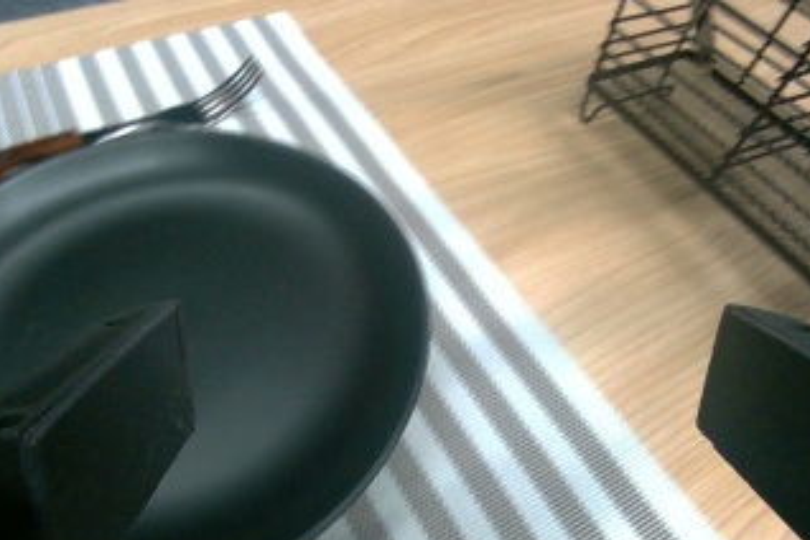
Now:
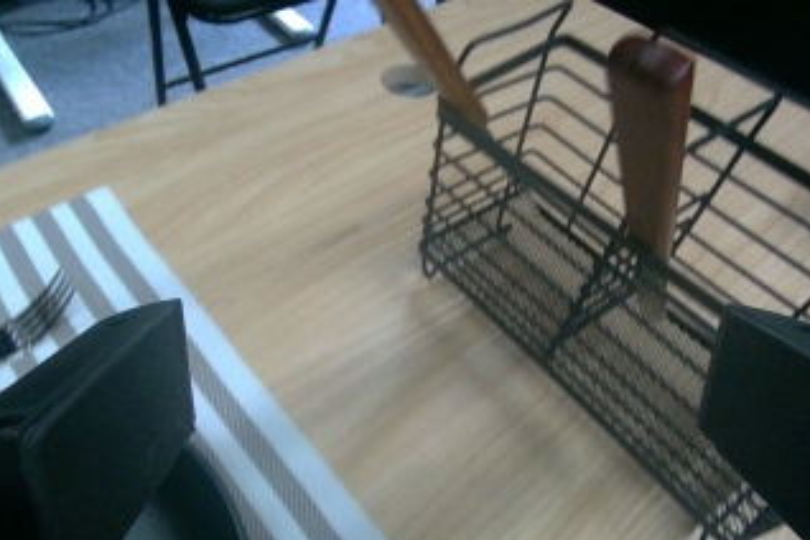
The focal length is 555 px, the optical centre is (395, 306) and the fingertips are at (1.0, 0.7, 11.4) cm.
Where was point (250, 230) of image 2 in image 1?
[415, 62]
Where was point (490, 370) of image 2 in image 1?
[643, 203]
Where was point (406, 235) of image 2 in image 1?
[565, 87]
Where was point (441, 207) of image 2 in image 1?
[619, 54]
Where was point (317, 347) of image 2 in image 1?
[475, 159]
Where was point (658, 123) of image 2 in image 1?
out of view
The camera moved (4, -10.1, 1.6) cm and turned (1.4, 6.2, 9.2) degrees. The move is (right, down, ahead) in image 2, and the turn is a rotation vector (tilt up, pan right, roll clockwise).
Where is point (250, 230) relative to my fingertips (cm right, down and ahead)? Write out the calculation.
In image 1: (415, 62)
Lens distortion: small
Without the rotation = (415, 62) rotated by (-1.4, -6.2, -9.2) degrees = (317, 81)
Shift in y = 81 - 230 = -149 px
Pixels from centre = 81 - 306 = -225 px
Depth = (focal length · move down - pixels from centre · move ahead) / shift = (555 · (-10.1) - (-225) · 1.6) / (-149) = (-5605.5 - (-360)) / (-149) = -5245.5 / (-149) = 35.2 cm
Right of the camera = (x - centre x) · depth / focal length = (250 - 395) · 35.2 / 555 = -9.2 cm
Down from the camera = (y - centre y) · depth / focal length = (230 - 306) · 35.2 / 555 = -4.8 cm
From the fingertips = (right, down, depth) - fingertips = (-9.2, -4.8, 35.2) - (1.0, 0.7, 11.4) = (-10.2, -5.5, 23.8) cm
Between the fingers? no
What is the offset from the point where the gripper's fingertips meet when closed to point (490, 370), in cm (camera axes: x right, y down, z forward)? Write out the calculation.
In image 1: (643, 203)
Lens distortion: small
Without the rotation = (643, 203) rotated by (-1.4, -6.2, -9.2) degrees = (556, 189)
Shift in y = 189 - 370 = -181 px
Pixels from centre = 189 - 306 = -117 px
Depth = (focal length · move down - pixels from centre · move ahead) / shift = (555 · (-10.1) - (-117) · 1.6) / (-181) = (-5605.5 - (-187.2)) / (-181) = -5418.3 / (-181) = 29.9 cm
Right of the camera = (x - centre x) · depth / focal length = (490 - 395) · 29.9 / 555 = 5.1 cm
Down from the camera = (y - centre y) · depth / focal length = (370 - 306) · 29.9 / 555 = 3.4 cm
From the fingertips = (right, down, depth) - fingertips = (5.1, 3.4, 29.9) - (1.0, 0.7, 11.4) = (4.1, 2.7, 18.5) cm
Between the fingers? no
